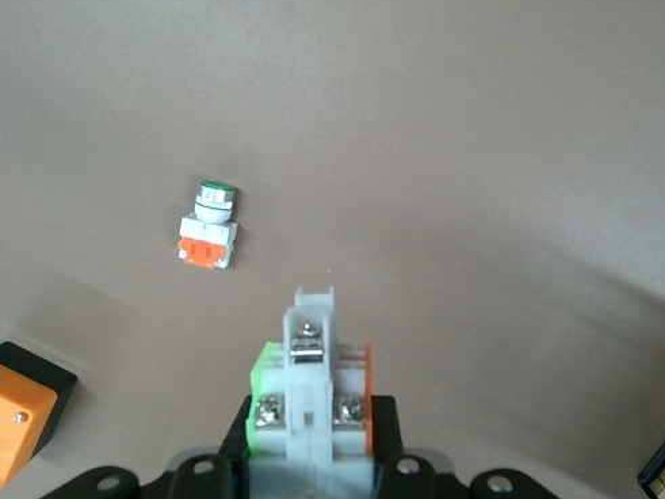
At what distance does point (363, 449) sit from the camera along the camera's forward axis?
5.14 inches

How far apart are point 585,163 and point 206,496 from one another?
38.1cm

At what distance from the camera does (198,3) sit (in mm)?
388

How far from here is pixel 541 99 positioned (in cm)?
38.7

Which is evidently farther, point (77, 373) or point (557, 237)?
point (77, 373)

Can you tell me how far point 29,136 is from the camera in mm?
417

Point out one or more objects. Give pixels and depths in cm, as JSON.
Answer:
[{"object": "red button", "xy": [310, 391], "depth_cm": 12.9}]

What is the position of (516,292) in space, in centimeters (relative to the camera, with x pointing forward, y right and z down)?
(41.9, 14.9, 3.4)

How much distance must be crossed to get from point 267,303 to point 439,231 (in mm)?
151

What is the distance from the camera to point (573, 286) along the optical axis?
41.6 cm

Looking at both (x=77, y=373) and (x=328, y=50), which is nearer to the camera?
(x=328, y=50)

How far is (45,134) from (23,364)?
0.19 meters

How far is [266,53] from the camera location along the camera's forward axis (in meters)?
0.39

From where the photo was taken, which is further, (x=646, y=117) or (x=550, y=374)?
(x=550, y=374)

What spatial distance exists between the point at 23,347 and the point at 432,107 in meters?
0.40

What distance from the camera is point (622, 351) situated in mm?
424

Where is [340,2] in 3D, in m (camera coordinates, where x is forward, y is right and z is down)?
(0.381, 0.006, -0.181)

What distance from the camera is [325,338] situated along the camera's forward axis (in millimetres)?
136
